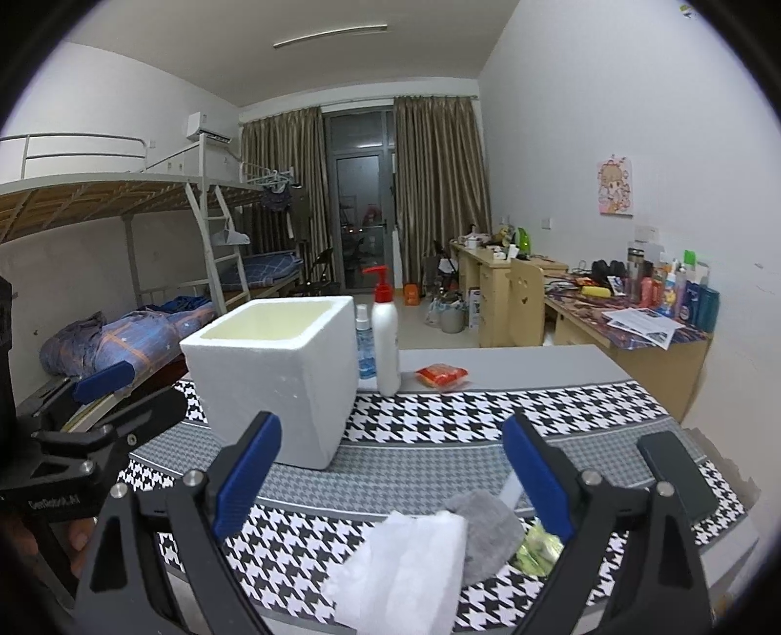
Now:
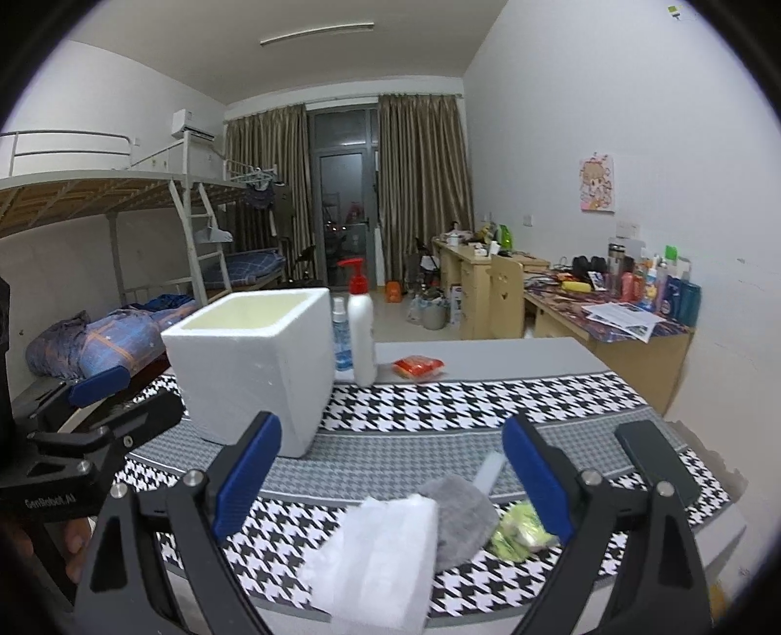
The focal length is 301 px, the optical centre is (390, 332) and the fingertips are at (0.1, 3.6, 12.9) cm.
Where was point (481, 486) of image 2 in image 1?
[506, 500]
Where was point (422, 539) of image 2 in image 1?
[450, 555]
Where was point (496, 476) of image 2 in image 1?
[521, 489]
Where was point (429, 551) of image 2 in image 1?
[457, 567]
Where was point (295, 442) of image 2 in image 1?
[318, 453]
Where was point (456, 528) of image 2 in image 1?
[482, 544]
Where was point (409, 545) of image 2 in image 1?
[437, 561]
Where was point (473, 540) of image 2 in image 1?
[498, 555]
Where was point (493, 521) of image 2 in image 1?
[518, 536]
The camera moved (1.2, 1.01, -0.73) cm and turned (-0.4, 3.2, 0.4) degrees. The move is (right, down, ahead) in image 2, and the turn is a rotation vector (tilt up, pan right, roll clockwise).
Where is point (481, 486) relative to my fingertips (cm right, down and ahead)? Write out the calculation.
Match in image 1: (506, 500)
Lens distortion: too large to triangulate
Depth ~ 26.4 cm
Right of the camera ~ 9.1 cm
Down from the camera ~ 15.4 cm
From the fingertips = (right, down, depth) - fingertips = (9.1, 15.4, 26.4) - (0.1, 3.6, 12.9) = (9.0, 11.8, 13.5) cm
Is that point where the fingertips would close? no
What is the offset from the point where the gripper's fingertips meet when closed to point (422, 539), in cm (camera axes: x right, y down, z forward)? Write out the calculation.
Match in image 1: (450, 555)
Lens distortion: too large to triangulate
Depth ~ 19.1 cm
Right of the camera ~ 2.4 cm
Down from the camera ~ 15.9 cm
From the fingertips = (right, down, depth) - fingertips = (2.4, 15.9, 19.1) - (0.1, 3.6, 12.9) = (2.3, 12.3, 6.2) cm
Is that point where the fingertips would close? no
